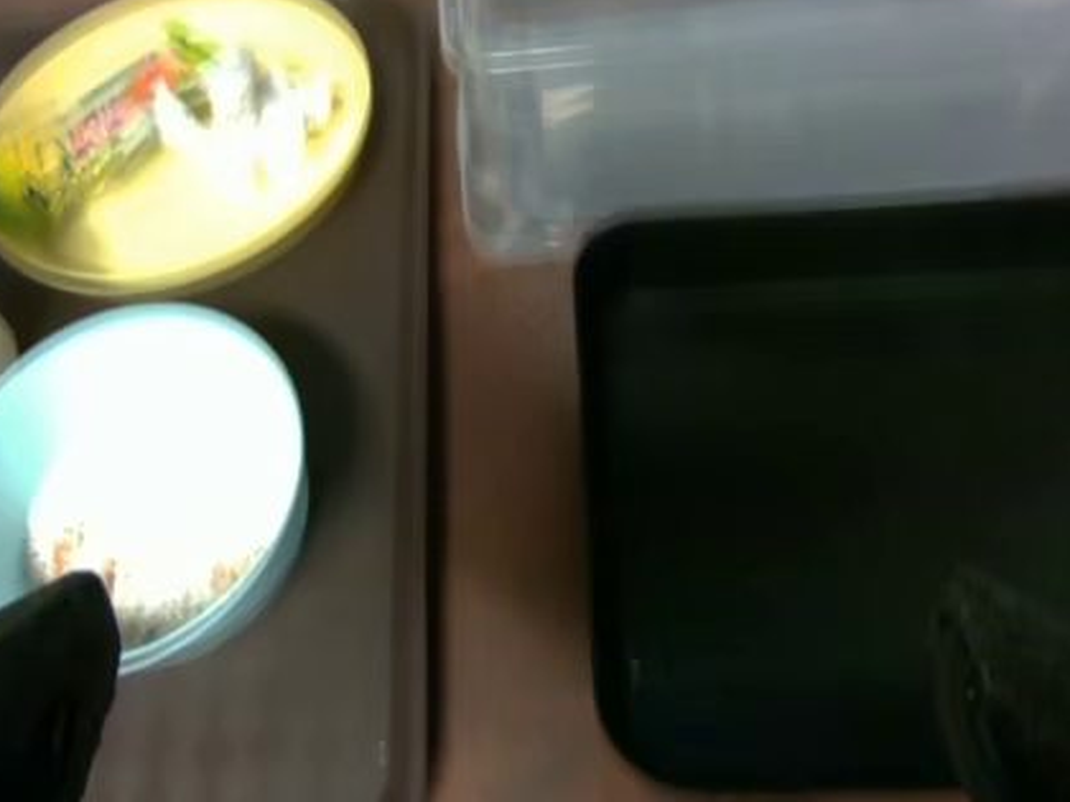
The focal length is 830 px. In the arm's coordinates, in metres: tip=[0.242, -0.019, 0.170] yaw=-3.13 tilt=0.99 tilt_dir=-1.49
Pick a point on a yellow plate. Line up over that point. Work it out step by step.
Yellow plate: pixel (164, 230)
Where the gripper would land: (569, 775)
Error right in the image ≈ -0.170 m
Error up in the image ≈ 0.212 m
Image right, in the arm's axes = (cos(yaw), sin(yaw)) = (cos(-3.13), sin(-3.13)) = (-1.000, -0.012)
Image up, in the arm's axes = (-sin(yaw), cos(yaw)) = (0.012, -1.000)
Move = error right × image right + error up × image up = -0.170 × (-1.000, -0.012) + 0.212 × (0.012, -1.000) = (0.173, -0.210) m
Target = tip + move = (0.242, -0.019) + (0.173, -0.210) = (0.415, -0.229) m
Length of the move = √(0.173² + (-0.210)²) = 0.272 m
Lined up before moving (within 0.02 m)? 0.272 ≥ 0.02, so no
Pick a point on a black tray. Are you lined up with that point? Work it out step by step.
Black tray: pixel (910, 390)
Where the gripper would land: (569, 775)
Error right in the image ≈ 0.127 m
Error up in the image ≈ 0.122 m
Image right, in the arm's axes = (cos(yaw), sin(yaw)) = (cos(-3.13), sin(-3.13)) = (-1.000, -0.012)
Image up, in the arm's axes = (-sin(yaw), cos(yaw)) = (0.012, -1.000)
Move = error right × image right + error up × image up = 0.127 × (-1.000, -0.012) + 0.122 × (0.012, -1.000) = (-0.126, -0.124) m
Target = tip + move = (0.242, -0.019) + (-0.126, -0.124) = (0.116, -0.143) m
Length of the move = √((-0.126)² + (-0.124)²) = 0.177 m
Lined up (within 0.02 m)? 0.177 ≥ 0.02, so no
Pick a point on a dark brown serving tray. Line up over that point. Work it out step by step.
Dark brown serving tray: pixel (289, 716)
Where the gripper would land: (569, 775)
Error right in the image ≈ -0.088 m
Error up in the image ≈ 0.017 m
Image right, in the arm's axes = (cos(yaw), sin(yaw)) = (cos(-3.13), sin(-3.13)) = (-1.000, -0.012)
Image up, in the arm's axes = (-sin(yaw), cos(yaw)) = (0.012, -1.000)
Move = error right × image right + error up × image up = -0.088 × (-1.000, -0.012) + 0.017 × (0.012, -1.000) = (0.088, -0.016) m
Target = tip + move = (0.242, -0.019) + (0.088, -0.016) = (0.330, -0.035) m
Length of the move = √(0.088² + (-0.016)²) = 0.089 m
Lined up before moving (within 0.02 m)? 0.089 ≥ 0.02, so no
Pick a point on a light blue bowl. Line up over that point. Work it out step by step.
Light blue bowl: pixel (146, 408)
Where the gripper would land: (569, 775)
Error right in the image ≈ -0.155 m
Error up in the image ≈ 0.123 m
Image right, in the arm's axes = (cos(yaw), sin(yaw)) = (cos(-3.13), sin(-3.13)) = (-1.000, -0.012)
Image up, in the arm's axes = (-sin(yaw), cos(yaw)) = (0.012, -1.000)
Move = error right × image right + error up × image up = -0.155 × (-1.000, -0.012) + 0.123 × (0.012, -1.000) = (0.156, -0.121) m
Target = tip + move = (0.242, -0.019) + (0.156, -0.121) = (0.398, -0.140) m
Length of the move = √(0.156² + (-0.121)²) = 0.197 m
Lined up before moving (within 0.02 m)? 0.197 ≥ 0.02, so no
